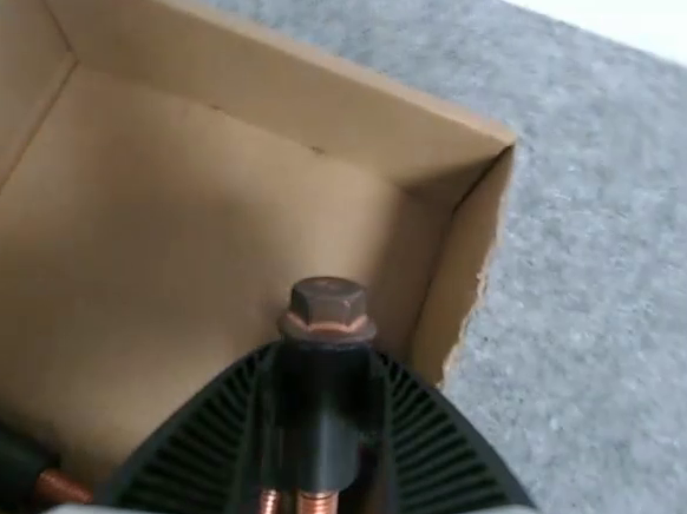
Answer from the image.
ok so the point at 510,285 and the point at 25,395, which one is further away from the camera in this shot The point at 510,285.
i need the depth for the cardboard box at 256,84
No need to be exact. ~171 millimeters.
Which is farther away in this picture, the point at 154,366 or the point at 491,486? The point at 154,366.
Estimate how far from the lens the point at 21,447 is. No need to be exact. ~153 millimeters.
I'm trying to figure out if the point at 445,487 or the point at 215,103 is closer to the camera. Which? The point at 445,487.
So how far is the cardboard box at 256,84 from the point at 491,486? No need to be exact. ~136 millimeters.
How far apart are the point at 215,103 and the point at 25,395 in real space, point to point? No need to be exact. ~114 millimeters.
